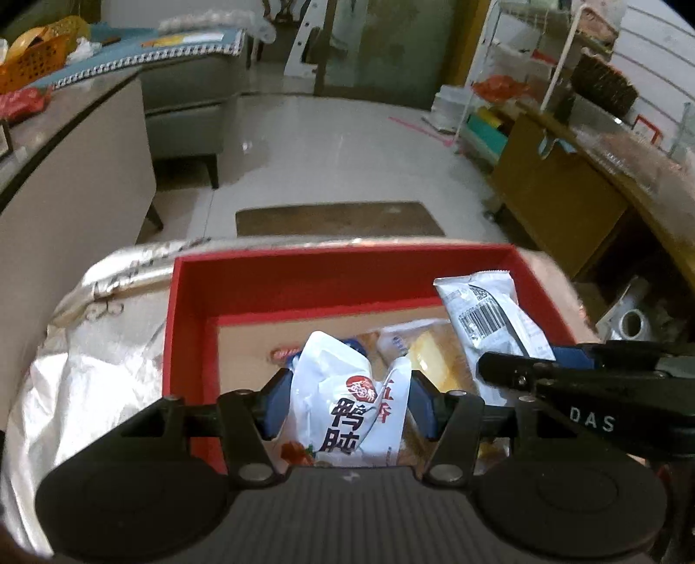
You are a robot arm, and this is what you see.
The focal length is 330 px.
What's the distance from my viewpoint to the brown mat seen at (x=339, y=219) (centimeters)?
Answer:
40.8 centimeters
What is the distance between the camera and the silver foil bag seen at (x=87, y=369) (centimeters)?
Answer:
18.0 centimeters
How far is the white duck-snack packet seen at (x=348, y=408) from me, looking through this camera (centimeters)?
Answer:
13.7 centimeters
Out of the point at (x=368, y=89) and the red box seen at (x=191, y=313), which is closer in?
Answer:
The red box seen at (x=191, y=313)
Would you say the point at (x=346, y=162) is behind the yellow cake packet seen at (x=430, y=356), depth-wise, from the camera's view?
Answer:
Yes
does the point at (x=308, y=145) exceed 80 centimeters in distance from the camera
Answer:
Yes
